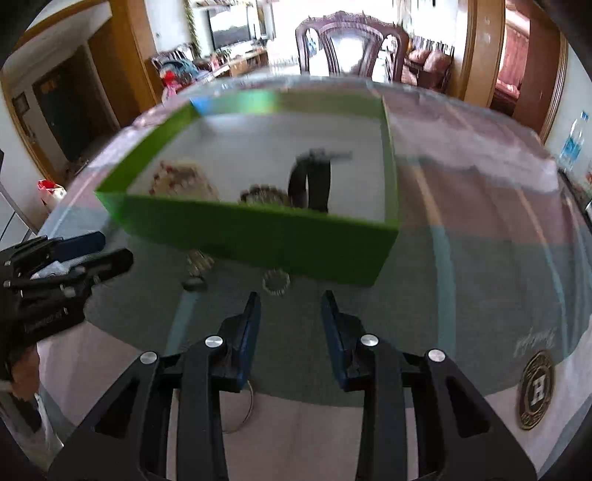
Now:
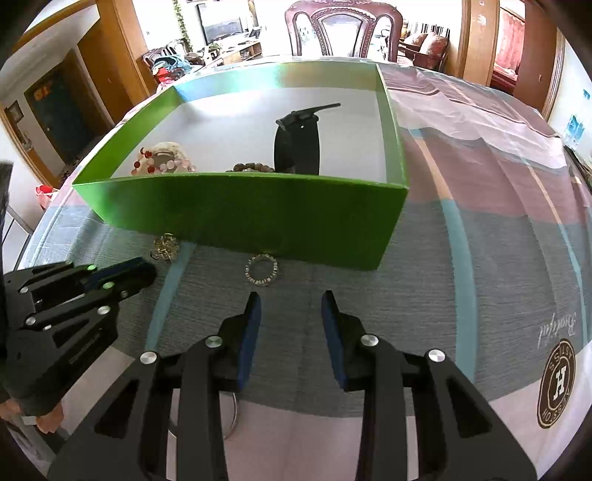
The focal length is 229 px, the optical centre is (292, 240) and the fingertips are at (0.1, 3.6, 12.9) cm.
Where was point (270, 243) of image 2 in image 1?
[281, 261]
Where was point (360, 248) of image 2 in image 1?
[359, 270]
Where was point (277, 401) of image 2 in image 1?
[286, 393]
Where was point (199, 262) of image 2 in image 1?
[218, 274]
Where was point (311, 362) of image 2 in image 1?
[316, 360]
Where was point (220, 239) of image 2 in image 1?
[236, 255]
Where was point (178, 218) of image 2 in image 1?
[198, 235]
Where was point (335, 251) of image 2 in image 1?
[339, 270]
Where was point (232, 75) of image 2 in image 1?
[247, 97]
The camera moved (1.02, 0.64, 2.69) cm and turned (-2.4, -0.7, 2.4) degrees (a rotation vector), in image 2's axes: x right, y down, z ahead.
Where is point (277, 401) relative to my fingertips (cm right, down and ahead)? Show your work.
In image 1: (286, 393)
Lens distortion: large, but it mostly cancels out here
With the camera's turn undone = (286, 393) rotated by (2.4, 0.7, -2.4) degrees = (295, 380)
Shift in y = 380 - 401 = -21 px
Pixels from centre = 380 - 240 = 140 px
Depth = (focal length * move down - pixels from centre * move ahead) / shift = (229 * 0.64 - 140 * 2.69) / (-21) = (146.56 - 376.6) / (-21) = -230.04 / (-21) = 11.0 cm
Right of the camera ≈ -0.9 cm
Down from the camera ≈ 9.5 cm
From the fingertips = (right, down, depth) - fingertips = (-0.9, 9.5, 11.0) - (0.1, 3.6, 12.9) = (-1.0, 5.9, -1.9) cm
Would closing now pinch that exact spot? no
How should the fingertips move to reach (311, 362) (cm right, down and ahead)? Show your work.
In image 1: (316, 360)
Lens distortion: too large to triangulate
Estimated depth ≈ 11.4 cm
Right of the camera ≈ 1.1 cm
Down from the camera ≈ 6.7 cm
From the fingertips = (right, down, depth) - fingertips = (1.1, 6.7, 11.4) - (0.1, 3.6, 12.9) = (1.0, 3.1, -1.5) cm
Would closing now pinch that exact spot? no
